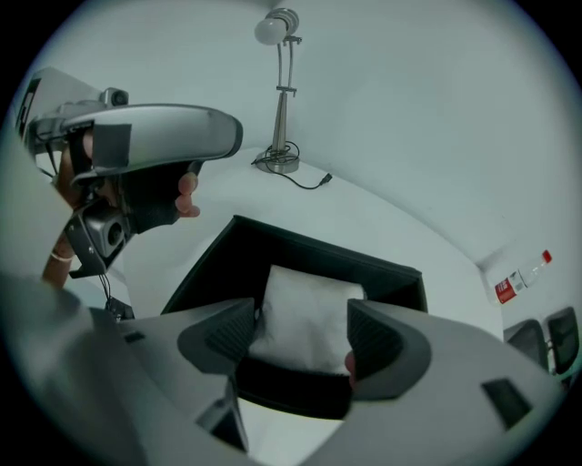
(1) Quick one: point (243, 110) or point (367, 201), which is farther out from the camera? Answer in a sentence.
Solution: For point (367, 201) versus point (243, 110), the deeper object is point (243, 110).
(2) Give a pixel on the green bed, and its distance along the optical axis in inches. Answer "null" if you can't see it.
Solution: null
(3) What distance is there between point (265, 187) and point (182, 246), in inches? Roughly is fine. Answer in a sentence.
Solution: The distance from point (265, 187) to point (182, 246) is 9 in.
(4) Find the open black box and give the pixel. Answer "null" if you can't see it.
Solution: (299, 251)
